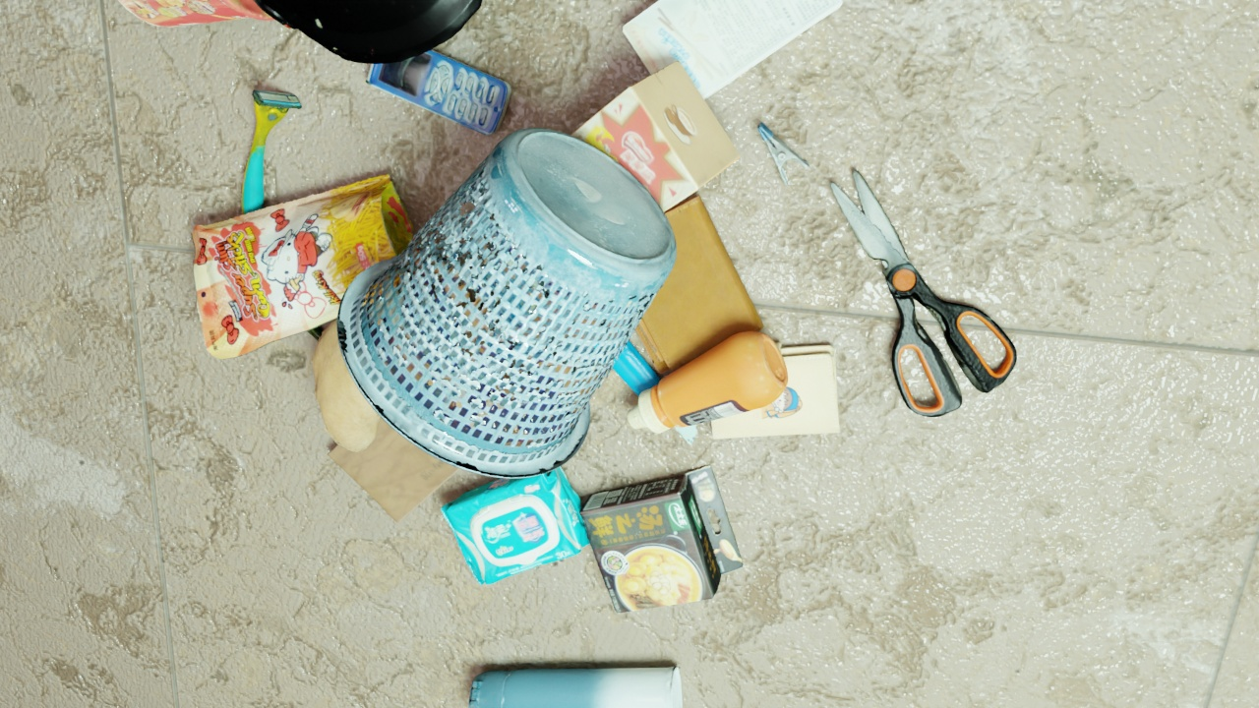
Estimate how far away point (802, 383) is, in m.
0.799
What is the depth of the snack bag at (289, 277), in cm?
81.3
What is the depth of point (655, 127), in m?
0.687
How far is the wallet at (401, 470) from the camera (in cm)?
89.0
